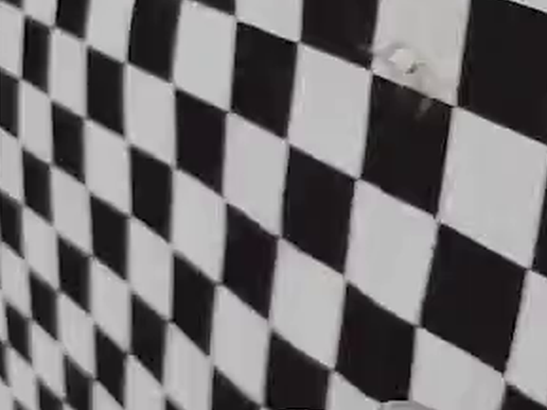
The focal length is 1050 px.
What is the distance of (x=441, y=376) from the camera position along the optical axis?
0.585 ft

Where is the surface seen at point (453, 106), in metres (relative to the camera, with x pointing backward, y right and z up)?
(-0.166, 0.029, 0.016)

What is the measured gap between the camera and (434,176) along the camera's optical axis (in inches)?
6.77

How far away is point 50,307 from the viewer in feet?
1.02

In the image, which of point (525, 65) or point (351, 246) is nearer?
point (525, 65)

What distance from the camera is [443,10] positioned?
0.537ft

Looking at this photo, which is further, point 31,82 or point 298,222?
point 31,82

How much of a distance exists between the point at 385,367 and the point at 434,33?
0.207 feet

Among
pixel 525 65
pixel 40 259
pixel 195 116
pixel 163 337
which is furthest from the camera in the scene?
pixel 40 259

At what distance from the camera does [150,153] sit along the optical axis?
0.25 metres

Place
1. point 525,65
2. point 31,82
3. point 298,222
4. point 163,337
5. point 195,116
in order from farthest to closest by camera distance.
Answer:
point 31,82 → point 163,337 → point 195,116 → point 298,222 → point 525,65

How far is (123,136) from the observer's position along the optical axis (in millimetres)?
253

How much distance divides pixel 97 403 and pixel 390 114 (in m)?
0.16

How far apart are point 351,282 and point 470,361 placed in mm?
31

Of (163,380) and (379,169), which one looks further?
(163,380)

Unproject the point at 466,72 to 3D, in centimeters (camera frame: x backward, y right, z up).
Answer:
(-16.2, 3.1, 2.1)

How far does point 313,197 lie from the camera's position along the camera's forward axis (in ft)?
0.65

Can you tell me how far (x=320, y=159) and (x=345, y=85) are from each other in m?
0.02

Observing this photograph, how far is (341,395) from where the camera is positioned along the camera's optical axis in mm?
201

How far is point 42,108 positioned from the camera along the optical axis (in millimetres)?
286

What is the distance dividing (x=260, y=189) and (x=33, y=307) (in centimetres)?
13.7

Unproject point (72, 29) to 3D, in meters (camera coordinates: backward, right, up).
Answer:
(-0.263, -0.052, 0.046)

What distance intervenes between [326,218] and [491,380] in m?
0.05
